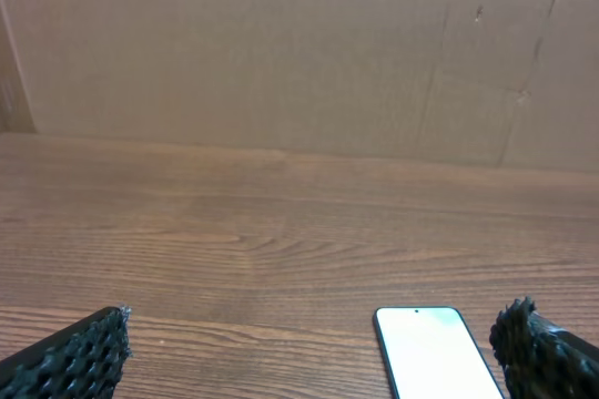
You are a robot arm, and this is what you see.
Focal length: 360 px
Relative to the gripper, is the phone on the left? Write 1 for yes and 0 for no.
0

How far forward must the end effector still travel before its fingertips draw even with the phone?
125 mm

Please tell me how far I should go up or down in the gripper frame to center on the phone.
Down 163 mm

